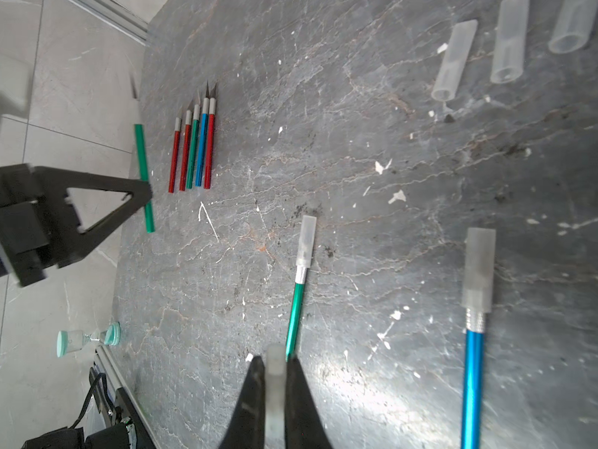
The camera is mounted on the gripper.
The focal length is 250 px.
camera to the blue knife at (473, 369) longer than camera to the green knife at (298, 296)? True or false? false
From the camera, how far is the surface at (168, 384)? 350 millimeters
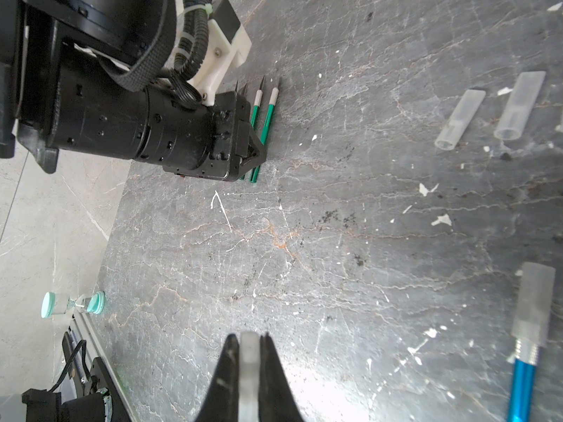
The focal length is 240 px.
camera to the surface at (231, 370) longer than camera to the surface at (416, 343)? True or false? false
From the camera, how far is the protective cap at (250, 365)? 83 millimeters
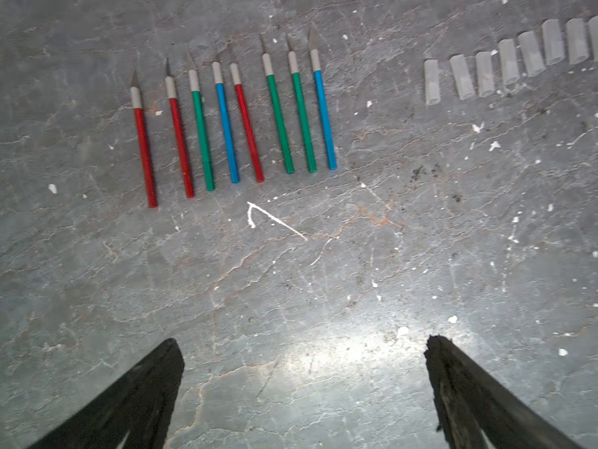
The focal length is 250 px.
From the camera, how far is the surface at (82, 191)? 260 millimeters
